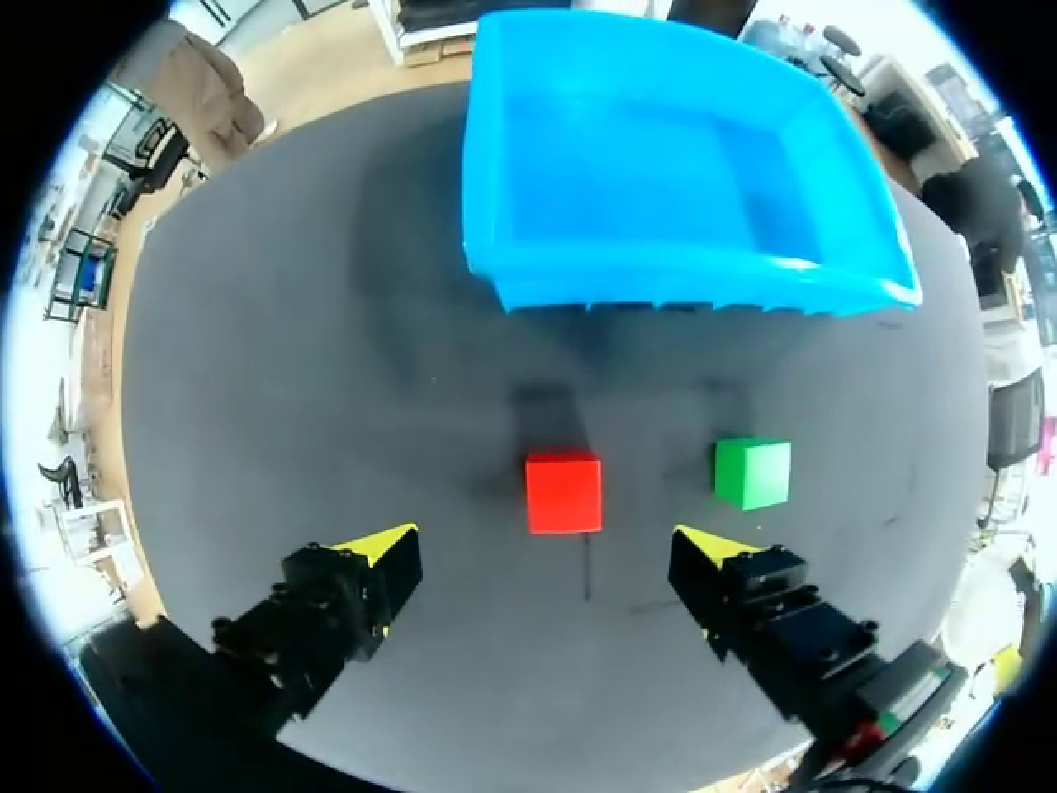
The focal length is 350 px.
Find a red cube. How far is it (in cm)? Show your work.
Location: (564, 479)
Edges: (527, 492), (600, 492)
Span in pixels = 600 - 527 = 73 px
True span ~ 2.9 cm
Depth = focal length * true span / span in pixels = 350 * 2.9 / 73 = 13.9 cm
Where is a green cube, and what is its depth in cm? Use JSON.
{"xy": [750, 463], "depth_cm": 13.2}
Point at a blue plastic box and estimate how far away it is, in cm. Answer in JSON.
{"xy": [651, 161], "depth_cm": 15.5}
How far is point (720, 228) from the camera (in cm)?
15.7
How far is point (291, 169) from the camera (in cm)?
15.7
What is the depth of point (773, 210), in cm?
15.8
